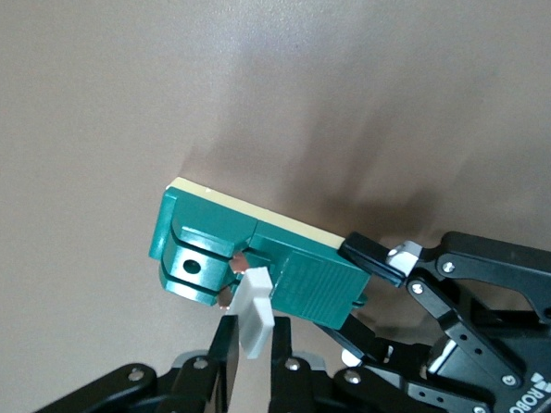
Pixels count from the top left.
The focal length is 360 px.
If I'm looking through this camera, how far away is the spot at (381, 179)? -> ~196 mm
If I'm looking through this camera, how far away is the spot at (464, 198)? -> ~196 mm
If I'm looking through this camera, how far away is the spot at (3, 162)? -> ~213 mm
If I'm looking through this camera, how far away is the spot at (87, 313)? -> ~249 mm
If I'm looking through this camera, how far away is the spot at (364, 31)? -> ~171 mm
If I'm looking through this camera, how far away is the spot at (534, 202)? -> ~193 mm
